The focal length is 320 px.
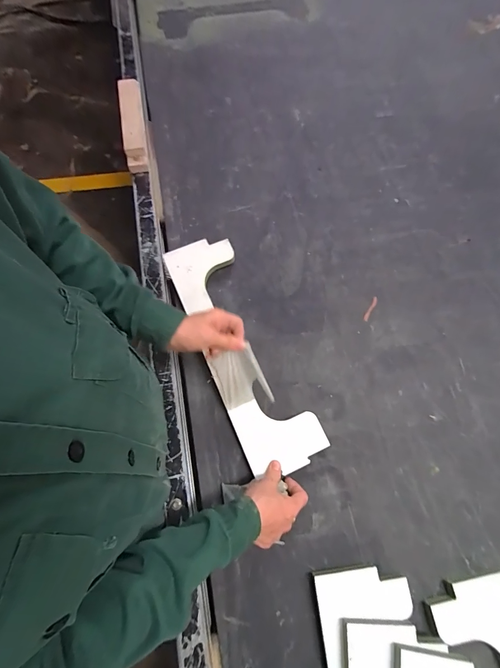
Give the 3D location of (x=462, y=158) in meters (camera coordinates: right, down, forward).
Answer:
(0.499, -0.412, 0.734)

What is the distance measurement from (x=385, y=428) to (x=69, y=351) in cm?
48.9

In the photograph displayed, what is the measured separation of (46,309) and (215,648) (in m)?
0.492

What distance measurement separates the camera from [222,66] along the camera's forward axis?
2.808ft

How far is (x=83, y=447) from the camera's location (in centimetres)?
24.0

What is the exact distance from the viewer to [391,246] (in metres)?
0.649

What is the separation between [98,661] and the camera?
262mm

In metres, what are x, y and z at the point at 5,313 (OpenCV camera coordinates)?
(-0.158, -0.014, 0.204)

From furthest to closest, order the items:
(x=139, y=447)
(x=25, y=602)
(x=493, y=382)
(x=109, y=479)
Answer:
(x=493, y=382) → (x=139, y=447) → (x=109, y=479) → (x=25, y=602)

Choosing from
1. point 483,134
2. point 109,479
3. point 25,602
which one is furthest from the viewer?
point 483,134

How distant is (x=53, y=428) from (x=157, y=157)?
0.700 metres

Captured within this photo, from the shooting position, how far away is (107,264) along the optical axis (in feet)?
1.318

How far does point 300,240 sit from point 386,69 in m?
0.639

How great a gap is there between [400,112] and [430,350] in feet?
2.065

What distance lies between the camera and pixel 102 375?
0.824ft

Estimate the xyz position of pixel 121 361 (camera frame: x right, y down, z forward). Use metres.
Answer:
(-0.111, 0.023, 0.273)

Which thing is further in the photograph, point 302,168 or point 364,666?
point 302,168

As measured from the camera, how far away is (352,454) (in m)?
0.519

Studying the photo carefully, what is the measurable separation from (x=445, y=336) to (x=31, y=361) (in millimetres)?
641

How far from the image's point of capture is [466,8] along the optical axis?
0.997 m

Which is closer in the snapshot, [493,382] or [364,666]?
[364,666]

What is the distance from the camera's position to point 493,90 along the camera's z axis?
826mm

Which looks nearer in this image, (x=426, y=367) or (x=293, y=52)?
(x=426, y=367)
